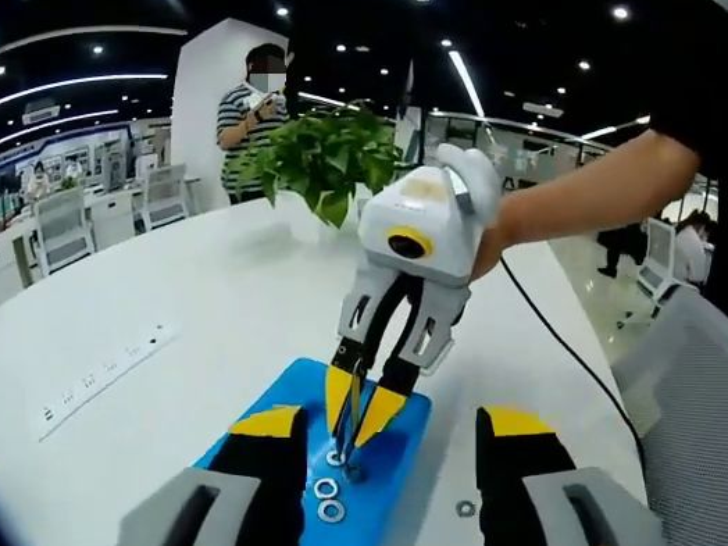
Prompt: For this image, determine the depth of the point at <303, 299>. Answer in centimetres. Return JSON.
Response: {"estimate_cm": 44.9}

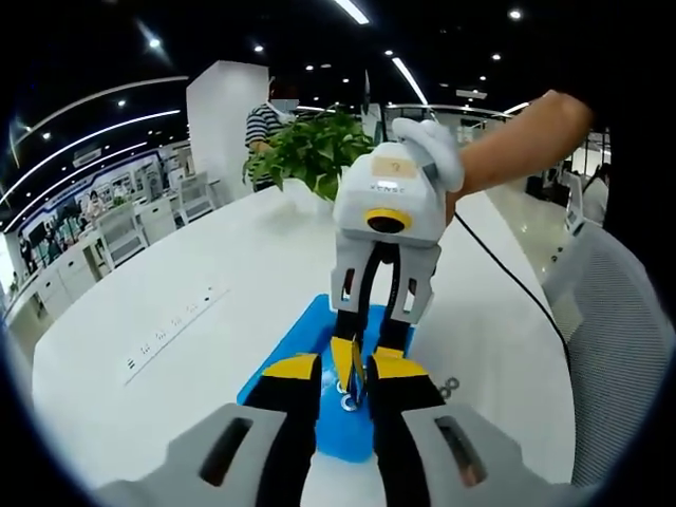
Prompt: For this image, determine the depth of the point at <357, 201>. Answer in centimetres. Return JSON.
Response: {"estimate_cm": 12.1}

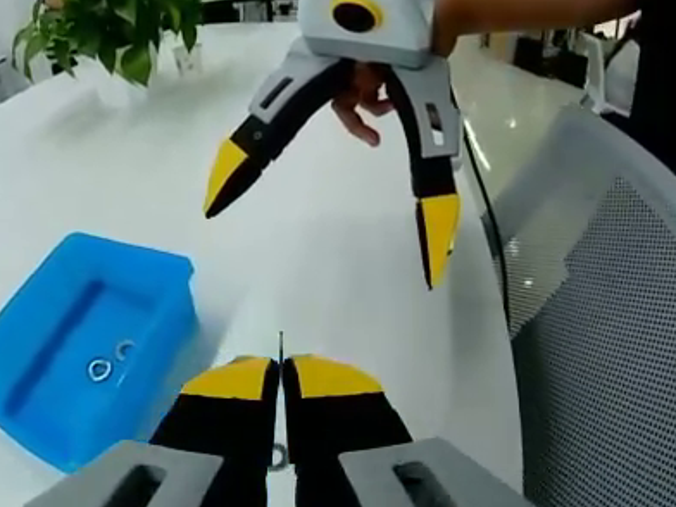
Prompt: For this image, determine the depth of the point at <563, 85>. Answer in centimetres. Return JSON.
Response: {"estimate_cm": 397.8}

